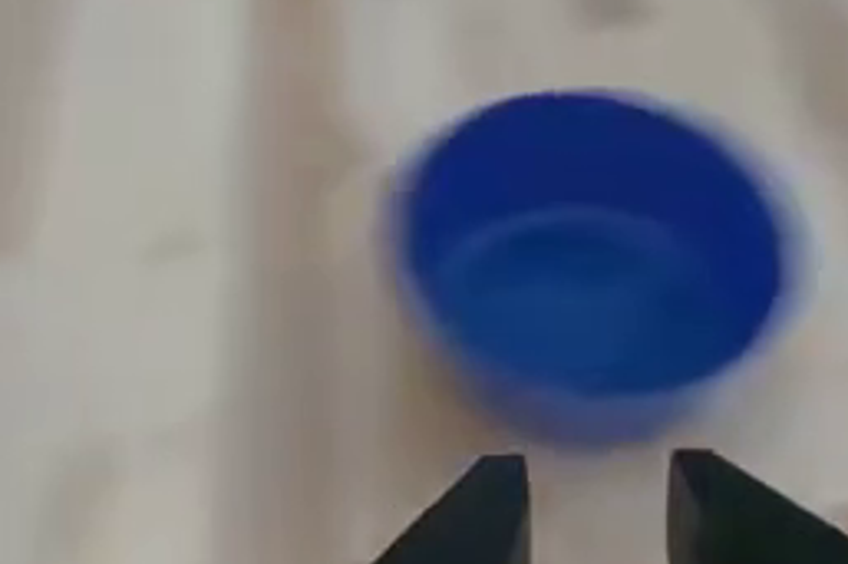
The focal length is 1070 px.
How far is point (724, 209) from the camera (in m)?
0.34
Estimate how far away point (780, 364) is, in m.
0.34
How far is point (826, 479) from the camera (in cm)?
31.5
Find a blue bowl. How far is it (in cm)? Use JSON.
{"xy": [585, 225], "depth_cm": 36.7}
